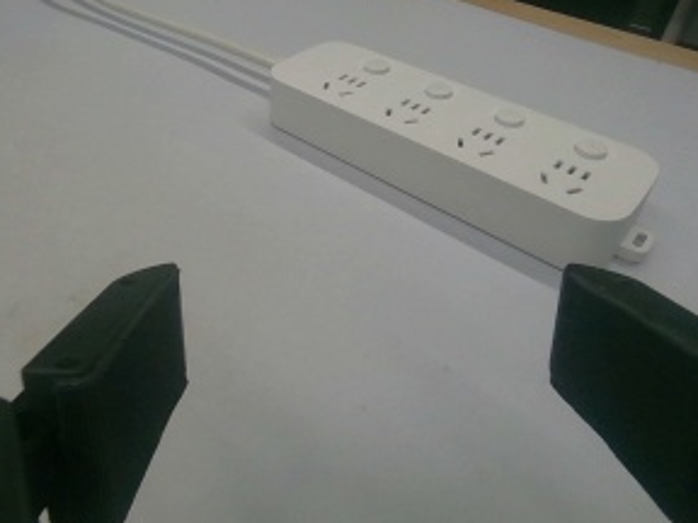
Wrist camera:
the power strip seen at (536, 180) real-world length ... 0.191 m
